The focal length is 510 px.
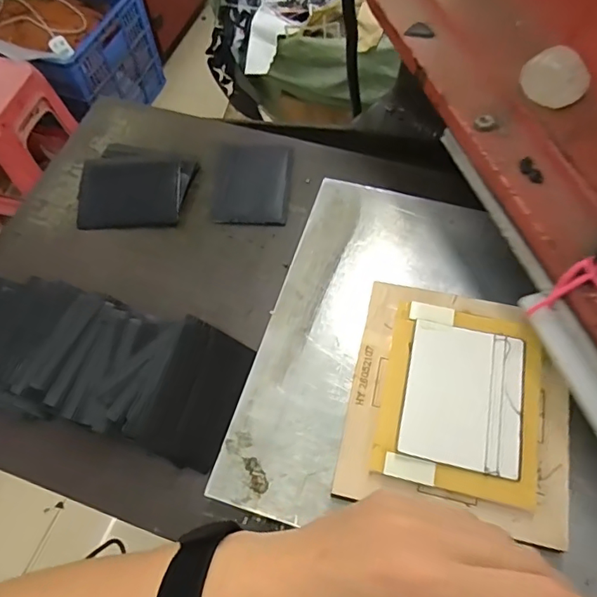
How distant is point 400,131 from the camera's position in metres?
0.675

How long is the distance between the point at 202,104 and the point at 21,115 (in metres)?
0.847

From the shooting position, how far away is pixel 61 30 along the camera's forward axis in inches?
70.45

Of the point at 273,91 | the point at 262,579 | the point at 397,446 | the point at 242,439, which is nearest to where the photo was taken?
the point at 262,579

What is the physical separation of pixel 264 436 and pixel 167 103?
2056mm

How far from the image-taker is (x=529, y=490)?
34.5 centimetres

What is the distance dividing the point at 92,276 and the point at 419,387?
1.129 ft

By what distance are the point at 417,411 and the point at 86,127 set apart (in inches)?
19.68

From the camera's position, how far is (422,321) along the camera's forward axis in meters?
0.404

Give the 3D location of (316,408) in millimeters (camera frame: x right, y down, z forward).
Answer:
(15, 89, 405)

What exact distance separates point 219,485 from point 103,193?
1.120 feet

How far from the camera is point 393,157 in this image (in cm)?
69.3

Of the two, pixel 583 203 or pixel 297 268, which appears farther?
pixel 297 268

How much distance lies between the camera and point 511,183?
0.386 m

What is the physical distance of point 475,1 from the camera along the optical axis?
0.467 meters

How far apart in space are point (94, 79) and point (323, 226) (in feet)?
5.196

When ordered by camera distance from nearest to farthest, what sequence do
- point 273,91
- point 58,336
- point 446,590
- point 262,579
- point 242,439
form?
point 446,590, point 262,579, point 242,439, point 58,336, point 273,91

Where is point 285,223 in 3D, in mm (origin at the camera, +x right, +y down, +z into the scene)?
(-14, -77, 531)

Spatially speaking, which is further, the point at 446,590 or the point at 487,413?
the point at 487,413

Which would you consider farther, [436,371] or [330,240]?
[330,240]

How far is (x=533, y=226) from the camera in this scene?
372 mm

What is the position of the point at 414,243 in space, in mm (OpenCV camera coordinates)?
(108, -51, 479)

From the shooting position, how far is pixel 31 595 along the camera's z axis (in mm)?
256
